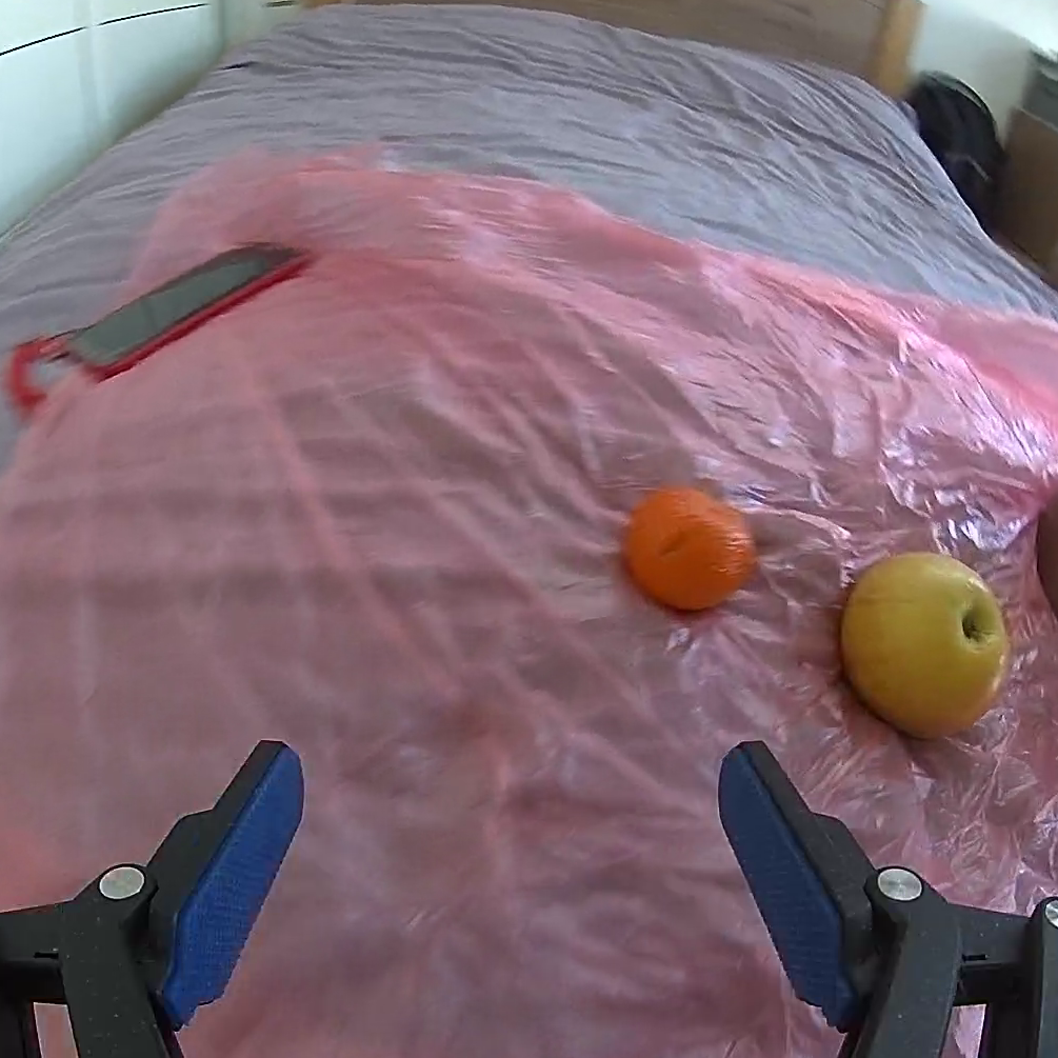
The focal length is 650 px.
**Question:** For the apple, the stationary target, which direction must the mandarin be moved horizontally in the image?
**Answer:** right

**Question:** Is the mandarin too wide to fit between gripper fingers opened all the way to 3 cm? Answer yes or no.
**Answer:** Yes

